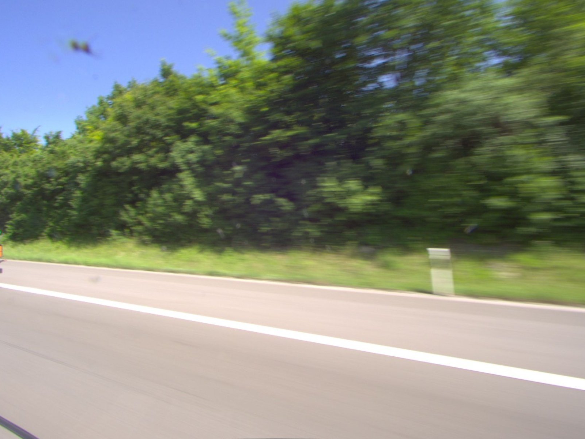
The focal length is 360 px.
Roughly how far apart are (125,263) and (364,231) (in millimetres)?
9727

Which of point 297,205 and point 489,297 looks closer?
point 489,297

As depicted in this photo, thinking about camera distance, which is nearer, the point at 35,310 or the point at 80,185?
the point at 35,310

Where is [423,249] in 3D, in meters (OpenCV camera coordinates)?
(4.43, 0.98, 12.46)

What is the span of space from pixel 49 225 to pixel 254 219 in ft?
59.7

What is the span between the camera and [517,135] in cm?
1200

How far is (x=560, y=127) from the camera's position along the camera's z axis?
1170 centimetres

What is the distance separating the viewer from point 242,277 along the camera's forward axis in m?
11.3

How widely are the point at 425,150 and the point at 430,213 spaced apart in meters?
2.11

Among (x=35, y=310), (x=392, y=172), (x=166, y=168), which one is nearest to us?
(x=35, y=310)

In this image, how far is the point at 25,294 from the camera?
821 cm

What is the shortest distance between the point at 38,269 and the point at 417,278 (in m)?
14.2

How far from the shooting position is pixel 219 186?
1668 centimetres

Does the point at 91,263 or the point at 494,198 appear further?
the point at 91,263

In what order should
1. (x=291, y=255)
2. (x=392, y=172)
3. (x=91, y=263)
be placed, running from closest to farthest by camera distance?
(x=392, y=172)
(x=291, y=255)
(x=91, y=263)

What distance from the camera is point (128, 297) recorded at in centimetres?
781

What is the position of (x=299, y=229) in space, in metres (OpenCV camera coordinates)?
(0.29, 0.40, 14.46)

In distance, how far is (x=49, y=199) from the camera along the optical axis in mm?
25895

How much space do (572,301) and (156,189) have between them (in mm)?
19965

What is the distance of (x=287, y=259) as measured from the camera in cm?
1426

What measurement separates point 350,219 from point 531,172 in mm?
5718

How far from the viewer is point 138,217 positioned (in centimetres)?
2005

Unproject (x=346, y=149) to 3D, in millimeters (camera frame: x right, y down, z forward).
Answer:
(2356, -2972, 16099)
